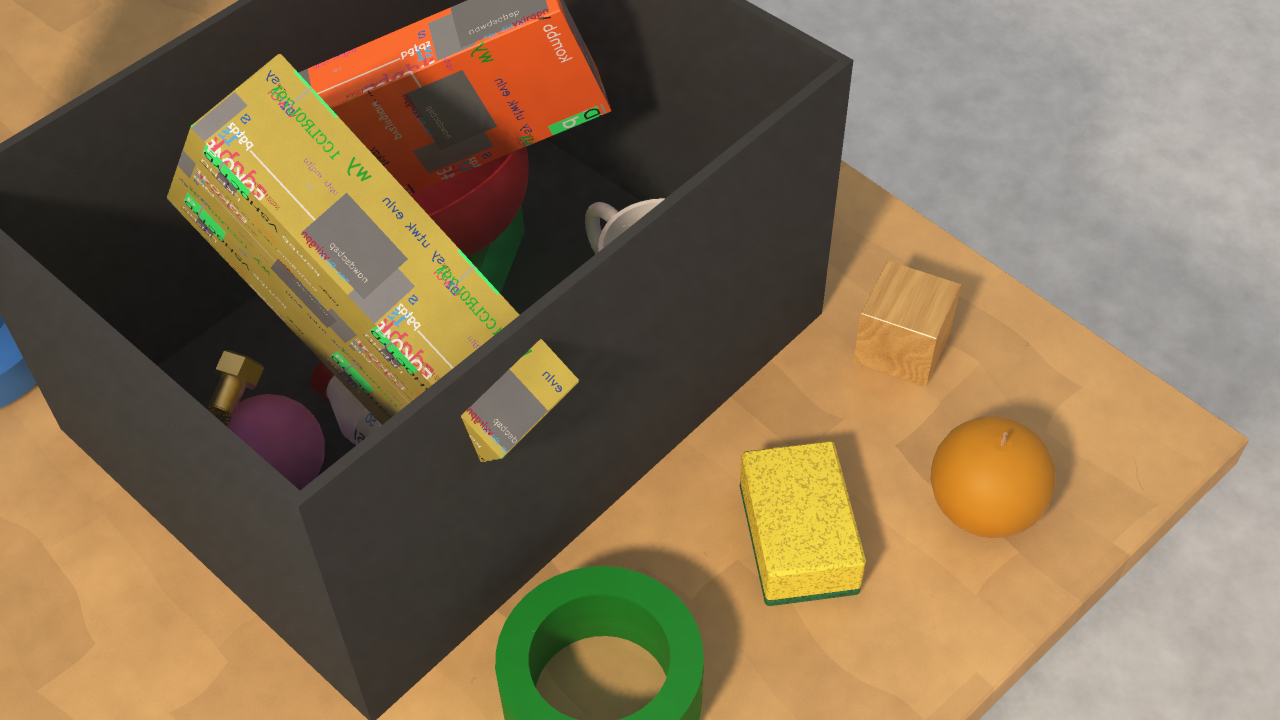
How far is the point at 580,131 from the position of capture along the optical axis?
109.7cm

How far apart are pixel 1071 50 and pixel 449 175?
1.766 metres

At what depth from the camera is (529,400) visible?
29.85 inches

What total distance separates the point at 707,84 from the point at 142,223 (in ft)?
1.166

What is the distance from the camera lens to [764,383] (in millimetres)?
997

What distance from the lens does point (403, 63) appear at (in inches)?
34.04

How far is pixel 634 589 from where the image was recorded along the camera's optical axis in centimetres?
84.9

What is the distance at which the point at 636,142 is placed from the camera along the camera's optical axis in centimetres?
105.5

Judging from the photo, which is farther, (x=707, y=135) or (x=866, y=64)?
(x=866, y=64)

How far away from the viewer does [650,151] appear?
1049 mm

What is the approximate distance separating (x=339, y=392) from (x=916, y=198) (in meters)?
1.466

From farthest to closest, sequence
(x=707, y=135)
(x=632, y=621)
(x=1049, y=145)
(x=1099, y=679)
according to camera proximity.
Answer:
(x=1049, y=145) → (x=1099, y=679) → (x=707, y=135) → (x=632, y=621)

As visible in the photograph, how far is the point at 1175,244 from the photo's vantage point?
2.197 meters

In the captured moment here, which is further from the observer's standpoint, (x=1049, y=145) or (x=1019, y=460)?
(x=1049, y=145)

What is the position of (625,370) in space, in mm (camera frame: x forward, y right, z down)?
(854, -8, 6)

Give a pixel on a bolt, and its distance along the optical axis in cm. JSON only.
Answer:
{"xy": [233, 383], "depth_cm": 89.8}

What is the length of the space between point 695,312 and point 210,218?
0.894 feet

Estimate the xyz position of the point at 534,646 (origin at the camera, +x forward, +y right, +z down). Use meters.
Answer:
(0.840, -0.058, 0.156)
